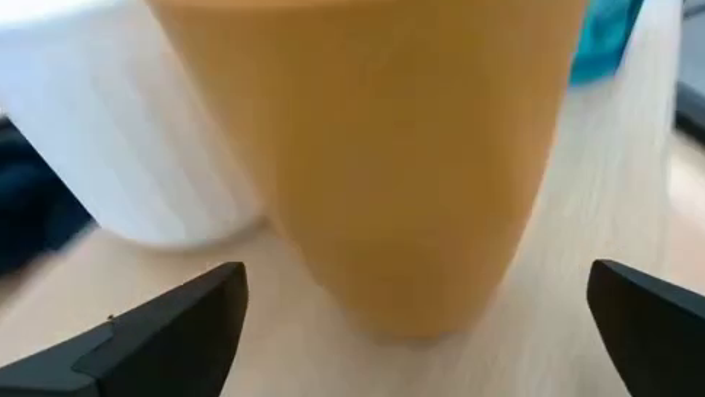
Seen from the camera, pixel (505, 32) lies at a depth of 2.5 in.
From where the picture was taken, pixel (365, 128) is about 2.9 in away.
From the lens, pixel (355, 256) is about 4.0 in away.
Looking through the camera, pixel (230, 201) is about 6.2 in away.
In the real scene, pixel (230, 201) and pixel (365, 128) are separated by 3.7 in, point to point.
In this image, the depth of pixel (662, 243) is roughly 5.6 in.
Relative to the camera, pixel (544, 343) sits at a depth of 4.9 in.
